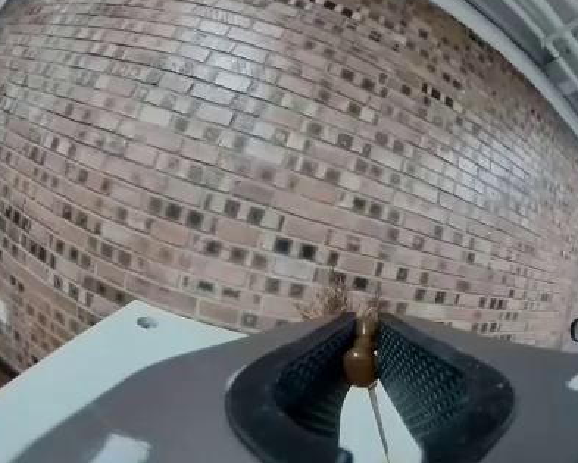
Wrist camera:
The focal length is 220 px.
Need depth of point (246, 222) from the camera.
(A) 65 cm (B) 133 cm (C) 32 cm
Answer: (A)
Need depth of point (341, 50) from the camera.
(A) 108 cm (B) 36 cm (C) 21 cm (D) 62 cm
Answer: (D)
Need depth of point (556, 262) from the camera.
(A) 71 cm (B) 35 cm
Answer: (A)
